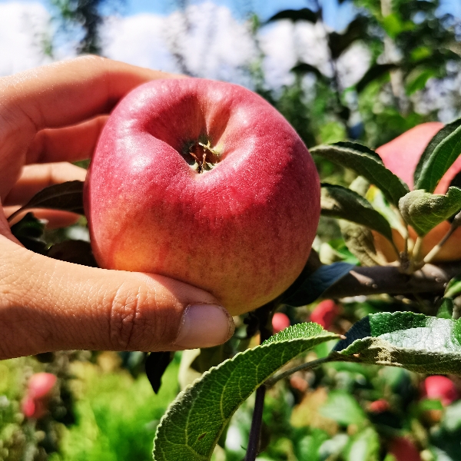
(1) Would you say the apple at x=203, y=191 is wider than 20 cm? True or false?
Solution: False
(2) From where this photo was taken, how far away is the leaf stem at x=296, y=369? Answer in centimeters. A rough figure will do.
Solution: I'd estimate 23 cm.
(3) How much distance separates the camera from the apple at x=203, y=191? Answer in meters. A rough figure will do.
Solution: It's roughly 0.23 m from the lens.
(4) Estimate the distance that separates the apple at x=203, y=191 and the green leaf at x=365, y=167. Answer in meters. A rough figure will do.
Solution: 0.06 m
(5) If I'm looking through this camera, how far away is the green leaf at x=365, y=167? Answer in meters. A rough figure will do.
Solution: About 0.26 m.
